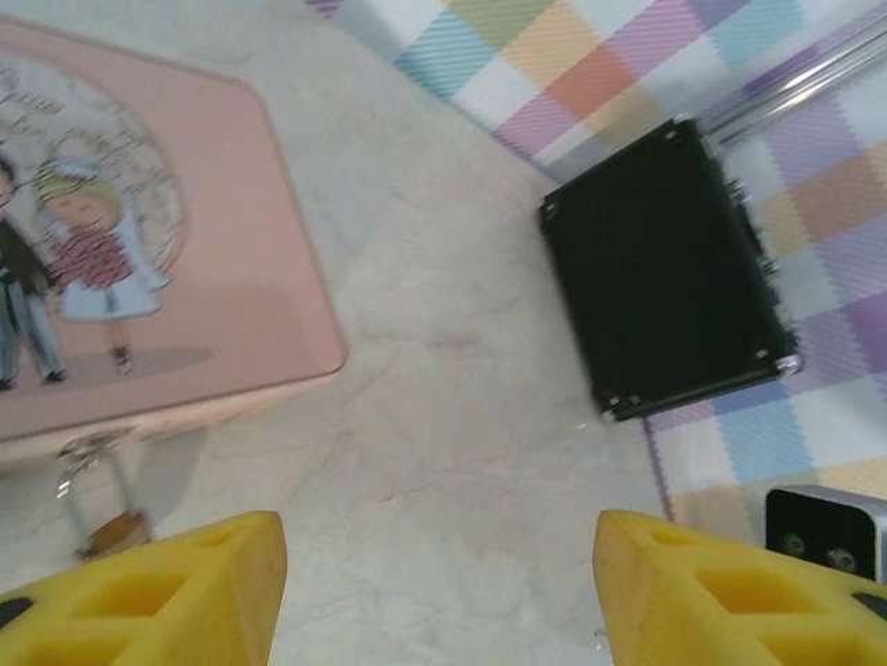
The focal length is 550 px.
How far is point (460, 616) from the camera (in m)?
0.388
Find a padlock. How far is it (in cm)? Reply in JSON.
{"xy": [128, 530], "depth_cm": 24.1}
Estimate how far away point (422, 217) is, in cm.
53.4
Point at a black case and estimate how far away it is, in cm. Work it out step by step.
Position in the image: (663, 264)
Endpoints: (627, 148), (703, 397)
Apparent size = √((703 - 627)² + (397 - 148)²) = 260 px
Physical size ≈ 29.1 cm
Depth = focal length · physical size / apparent size = 550 · 29.1 / 260 = 61.6 cm
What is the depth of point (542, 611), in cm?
45.2
